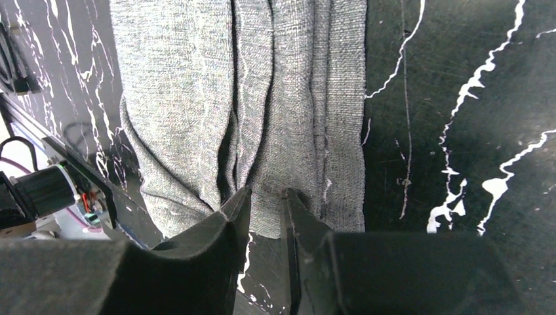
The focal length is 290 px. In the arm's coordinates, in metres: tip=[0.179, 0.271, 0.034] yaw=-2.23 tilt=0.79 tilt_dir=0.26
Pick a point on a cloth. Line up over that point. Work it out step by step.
Cloth: pixel (242, 69)
Going straight down, the gripper lands at: (275, 186)
Error right in the picture ≈ -0.021 m
Error up in the picture ≈ 0.061 m
Picture right, in the arm's axes = (cos(yaw), sin(yaw)) = (cos(-2.23), sin(-2.23)) = (-0.612, -0.790)
Picture up, in the arm's axes = (-sin(yaw), cos(yaw)) = (0.790, -0.612)
Move = error right × picture right + error up × picture up = -0.021 × (-0.612, -0.790) + 0.061 × (0.790, -0.612) = (0.061, -0.021) m
Goal = tip + move = (0.179, 0.271) + (0.061, -0.021) = (0.240, 0.250) m
Length of the move = √(0.061² + (-0.021)²) = 0.065 m
Lined up to begin with (within 0.02 m)? 0.065 ≥ 0.02, so no
